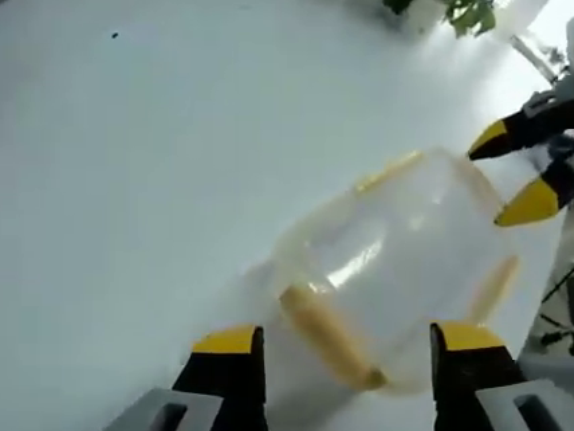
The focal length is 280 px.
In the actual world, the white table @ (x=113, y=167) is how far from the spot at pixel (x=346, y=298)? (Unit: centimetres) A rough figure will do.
21
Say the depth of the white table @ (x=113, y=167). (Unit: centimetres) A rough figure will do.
20
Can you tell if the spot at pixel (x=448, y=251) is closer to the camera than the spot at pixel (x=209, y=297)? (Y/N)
N.
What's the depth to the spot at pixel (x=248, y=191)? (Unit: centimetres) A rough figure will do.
22
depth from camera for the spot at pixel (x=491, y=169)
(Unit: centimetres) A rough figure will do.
32
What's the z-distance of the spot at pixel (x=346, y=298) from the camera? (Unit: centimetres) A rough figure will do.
20
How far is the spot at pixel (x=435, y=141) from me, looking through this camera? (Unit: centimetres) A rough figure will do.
31
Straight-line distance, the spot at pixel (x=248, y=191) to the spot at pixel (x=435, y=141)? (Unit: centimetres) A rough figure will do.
25
